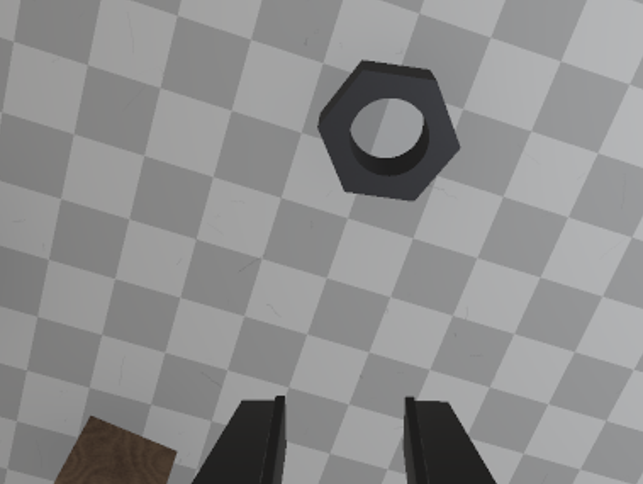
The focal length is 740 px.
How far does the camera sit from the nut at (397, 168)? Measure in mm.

234 mm

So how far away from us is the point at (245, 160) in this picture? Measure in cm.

25.0 cm

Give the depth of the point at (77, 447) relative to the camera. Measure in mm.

274 mm

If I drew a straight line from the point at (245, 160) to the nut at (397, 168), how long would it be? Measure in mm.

53 mm

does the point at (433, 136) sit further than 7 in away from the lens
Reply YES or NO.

YES

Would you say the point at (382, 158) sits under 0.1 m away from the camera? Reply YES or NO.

NO

